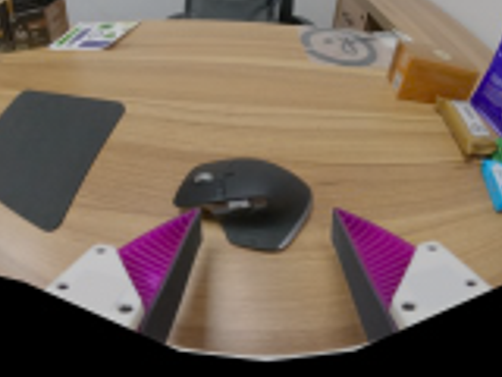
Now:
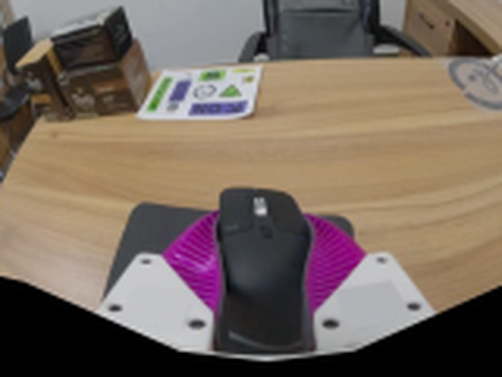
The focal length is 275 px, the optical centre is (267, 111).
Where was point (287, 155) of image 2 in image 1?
[115, 69]
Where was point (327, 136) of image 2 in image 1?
[150, 61]
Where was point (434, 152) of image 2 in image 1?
[230, 79]
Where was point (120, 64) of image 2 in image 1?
[45, 9]
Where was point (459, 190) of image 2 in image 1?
[236, 107]
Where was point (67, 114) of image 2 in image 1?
[10, 46]
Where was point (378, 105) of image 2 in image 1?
[205, 47]
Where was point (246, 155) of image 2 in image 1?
[92, 68]
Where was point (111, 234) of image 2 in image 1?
[3, 106]
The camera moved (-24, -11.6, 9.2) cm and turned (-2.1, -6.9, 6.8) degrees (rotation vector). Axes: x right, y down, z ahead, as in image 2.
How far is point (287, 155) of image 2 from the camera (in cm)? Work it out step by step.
Match in image 1: (115, 69)
Lens distortion: too large to triangulate
Depth ≈ 34.9 cm
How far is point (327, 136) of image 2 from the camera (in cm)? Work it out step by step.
Match in image 1: (150, 61)
Lens distortion: too large to triangulate
Depth ≈ 36.6 cm
